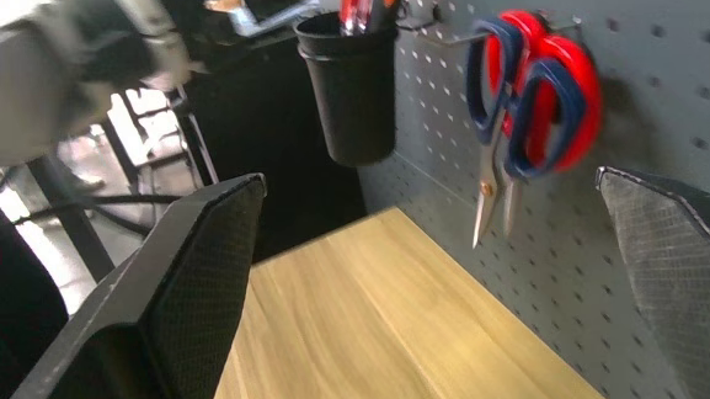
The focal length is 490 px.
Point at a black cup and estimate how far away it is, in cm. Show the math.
Position in the image: (351, 67)
Opposite edges: (315, 95), (393, 80)
Span in pixels = sqrt((393 - 315)^2 + (95 - 80)^2) = 79 px
Real span ≈ 6.2 cm
Depth = focal length * real span / span in pixels = 490 * 6.2 / 79 = 38.5 cm
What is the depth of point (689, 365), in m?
0.075
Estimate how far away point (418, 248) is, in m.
0.550
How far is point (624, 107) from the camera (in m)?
0.237
